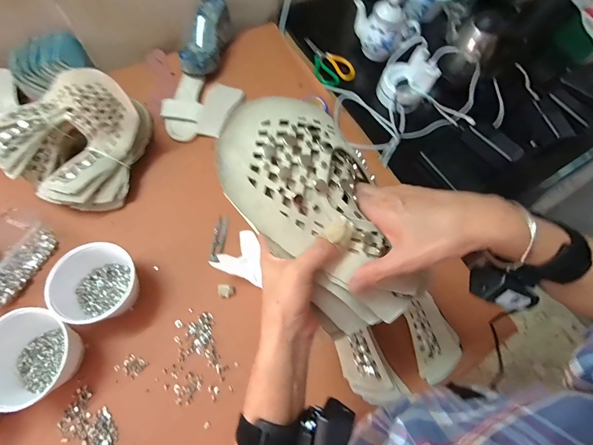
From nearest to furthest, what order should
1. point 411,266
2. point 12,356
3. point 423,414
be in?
point 411,266 < point 423,414 < point 12,356

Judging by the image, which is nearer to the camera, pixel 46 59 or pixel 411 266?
pixel 411 266

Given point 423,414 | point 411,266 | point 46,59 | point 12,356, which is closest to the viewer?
point 411,266

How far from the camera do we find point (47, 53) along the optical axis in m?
0.693

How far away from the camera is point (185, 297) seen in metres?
0.551

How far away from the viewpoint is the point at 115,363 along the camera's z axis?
499mm

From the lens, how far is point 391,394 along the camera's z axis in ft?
1.555

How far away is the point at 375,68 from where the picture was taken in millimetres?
936

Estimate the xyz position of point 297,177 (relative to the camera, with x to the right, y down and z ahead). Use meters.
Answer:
(0.001, -0.040, 0.266)

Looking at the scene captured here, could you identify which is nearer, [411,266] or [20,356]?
[411,266]

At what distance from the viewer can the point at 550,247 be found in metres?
0.262

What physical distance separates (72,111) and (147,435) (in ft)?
1.916

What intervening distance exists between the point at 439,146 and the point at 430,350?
588 mm

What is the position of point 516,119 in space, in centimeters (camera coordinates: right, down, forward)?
(66.3, -31.3, 92.4)

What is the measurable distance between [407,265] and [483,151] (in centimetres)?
69.8

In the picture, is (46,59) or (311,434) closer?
(311,434)

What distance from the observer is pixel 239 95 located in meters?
0.755

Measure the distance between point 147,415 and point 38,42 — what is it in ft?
2.770

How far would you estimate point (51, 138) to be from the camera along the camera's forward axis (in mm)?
587

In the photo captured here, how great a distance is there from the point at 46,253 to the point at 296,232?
562 millimetres

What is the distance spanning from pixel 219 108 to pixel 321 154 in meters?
0.545

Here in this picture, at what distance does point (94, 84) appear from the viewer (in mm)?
548

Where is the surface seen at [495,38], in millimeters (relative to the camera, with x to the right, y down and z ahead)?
(557, -515, 850)
